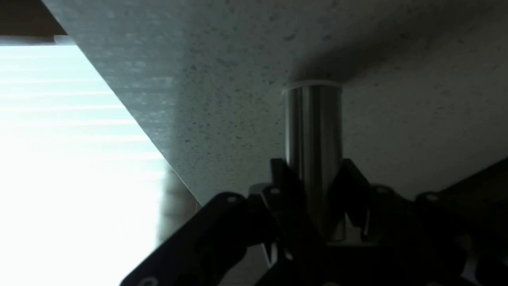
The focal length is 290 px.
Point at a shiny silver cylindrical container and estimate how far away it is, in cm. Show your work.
Location: (312, 96)
Edge pixels: (285, 157), (342, 156)
Span in pixels = sqrt((342 - 285)**2 + (157 - 156)**2) = 57 px
True span ~ 3.0 cm
Distance = focal length * true span / span in pixels = 290 * 3.0 / 57 = 15.3 cm
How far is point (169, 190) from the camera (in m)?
0.697
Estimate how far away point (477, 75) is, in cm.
15.9
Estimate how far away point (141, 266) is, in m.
0.085
